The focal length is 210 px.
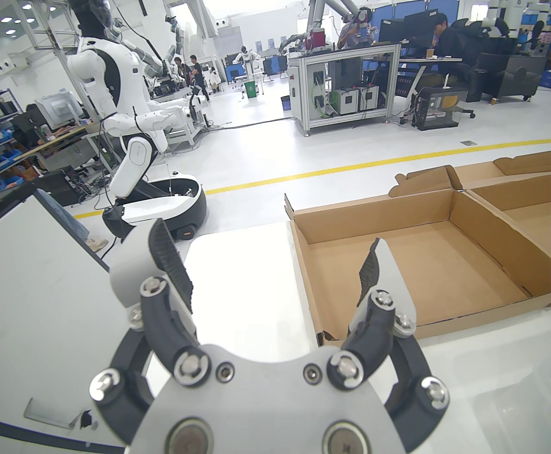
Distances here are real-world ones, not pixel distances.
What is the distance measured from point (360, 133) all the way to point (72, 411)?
3.15 m

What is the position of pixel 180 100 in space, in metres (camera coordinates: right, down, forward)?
(-0.496, -0.730, 1.130)

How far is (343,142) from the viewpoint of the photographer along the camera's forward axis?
97.99 inches

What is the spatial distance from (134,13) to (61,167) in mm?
3625

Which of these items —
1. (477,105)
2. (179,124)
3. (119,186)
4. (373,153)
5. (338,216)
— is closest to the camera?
(338,216)

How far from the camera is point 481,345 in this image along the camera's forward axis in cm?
23.0

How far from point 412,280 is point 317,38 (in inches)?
126.60

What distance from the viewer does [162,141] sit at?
1.36 metres

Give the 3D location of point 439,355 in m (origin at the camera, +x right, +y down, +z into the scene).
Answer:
(0.208, 0.152, 0.234)

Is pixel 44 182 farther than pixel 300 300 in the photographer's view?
Yes

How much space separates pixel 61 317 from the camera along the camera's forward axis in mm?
380

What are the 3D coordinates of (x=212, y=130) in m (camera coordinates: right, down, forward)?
(-1.057, -1.894, 3.863)

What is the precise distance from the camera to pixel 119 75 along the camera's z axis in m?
1.02

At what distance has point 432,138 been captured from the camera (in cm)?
221.0

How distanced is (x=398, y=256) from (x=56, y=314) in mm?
656

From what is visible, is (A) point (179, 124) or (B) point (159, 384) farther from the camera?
(A) point (179, 124)

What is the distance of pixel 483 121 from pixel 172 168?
161.60 inches

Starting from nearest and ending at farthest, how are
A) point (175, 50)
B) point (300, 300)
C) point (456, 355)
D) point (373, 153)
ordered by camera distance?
1. point (456, 355)
2. point (300, 300)
3. point (373, 153)
4. point (175, 50)

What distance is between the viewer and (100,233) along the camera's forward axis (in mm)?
1886

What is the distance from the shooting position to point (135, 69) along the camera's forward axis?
1.11 m

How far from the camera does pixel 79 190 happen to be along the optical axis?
2514 millimetres

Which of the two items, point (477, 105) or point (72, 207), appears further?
point (477, 105)

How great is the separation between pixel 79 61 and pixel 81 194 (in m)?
2.29
